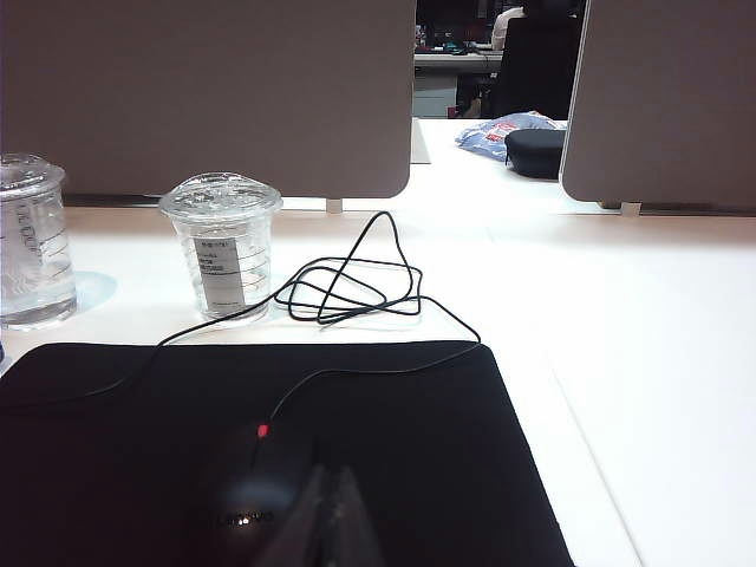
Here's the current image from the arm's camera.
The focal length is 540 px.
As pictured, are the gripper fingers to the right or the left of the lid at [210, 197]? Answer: Right
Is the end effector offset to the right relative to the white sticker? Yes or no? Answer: Yes
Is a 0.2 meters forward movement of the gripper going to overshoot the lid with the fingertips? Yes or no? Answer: No
